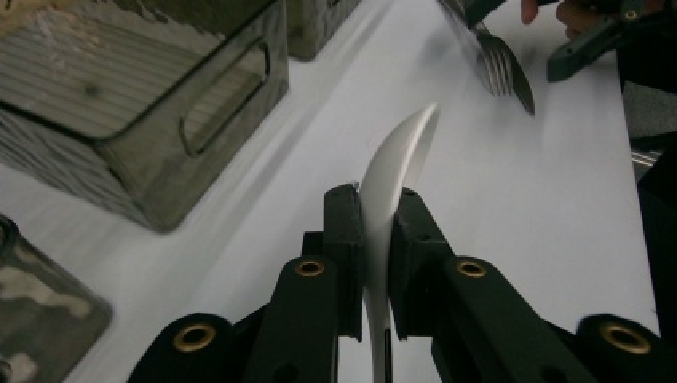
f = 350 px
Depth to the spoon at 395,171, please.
10.0 cm from the camera.
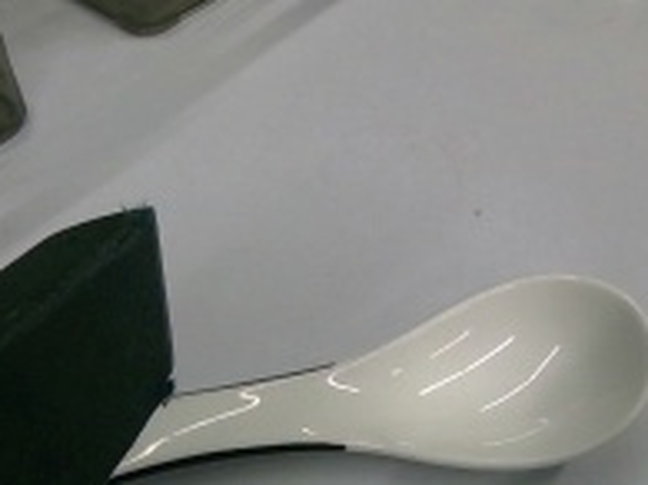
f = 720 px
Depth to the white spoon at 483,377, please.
16.8 cm from the camera.
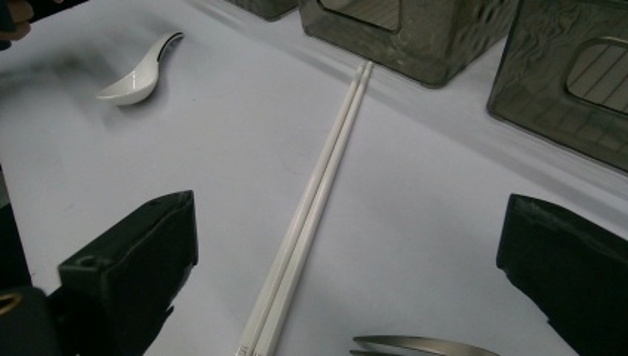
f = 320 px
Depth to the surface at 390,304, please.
14.0 cm from the camera.
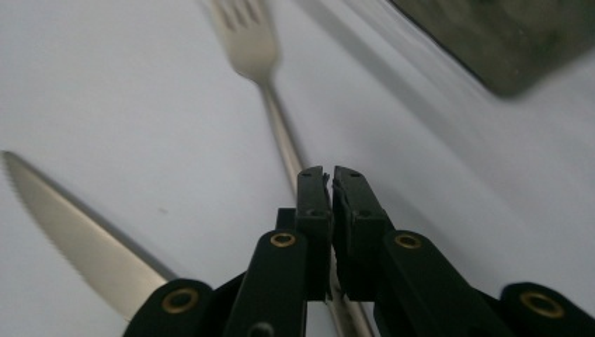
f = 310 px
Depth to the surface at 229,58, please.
13.7 cm from the camera.
